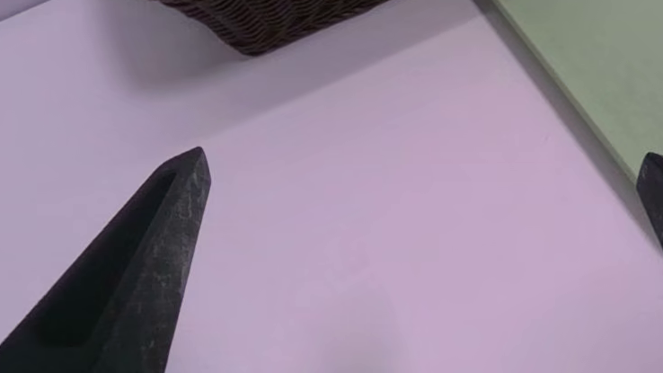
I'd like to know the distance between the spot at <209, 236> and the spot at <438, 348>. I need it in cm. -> The distance is about 14.9 centimeters.
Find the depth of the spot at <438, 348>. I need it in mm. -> Roughly 279 millimeters from the viewpoint.
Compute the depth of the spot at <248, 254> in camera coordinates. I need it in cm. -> It's about 33.4 centimeters away.
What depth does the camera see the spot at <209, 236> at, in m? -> Around 0.347 meters.
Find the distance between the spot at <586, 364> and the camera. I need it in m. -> It's about 0.256 meters away.
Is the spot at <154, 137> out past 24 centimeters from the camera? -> Yes
